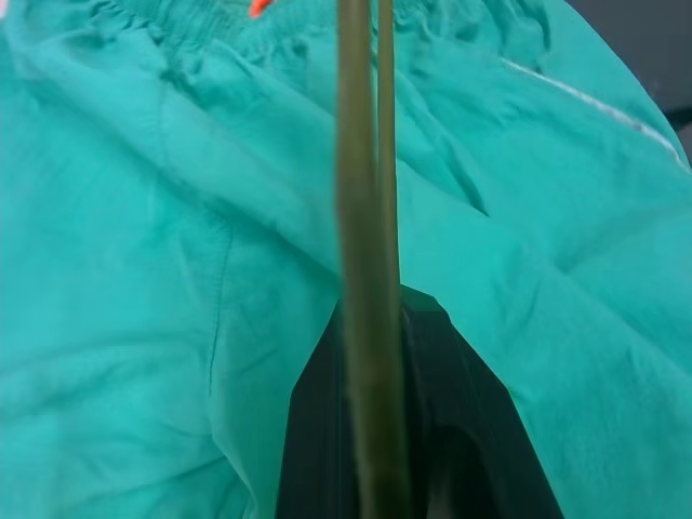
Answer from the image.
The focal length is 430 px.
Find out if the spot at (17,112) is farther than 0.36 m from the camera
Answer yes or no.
no

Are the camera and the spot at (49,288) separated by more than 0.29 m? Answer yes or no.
no

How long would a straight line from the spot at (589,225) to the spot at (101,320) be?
~0.181 m

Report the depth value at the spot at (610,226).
I'd estimate 0.148 m.

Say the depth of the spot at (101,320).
Roughly 0.156 m.

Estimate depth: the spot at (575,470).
0.104 m from the camera.

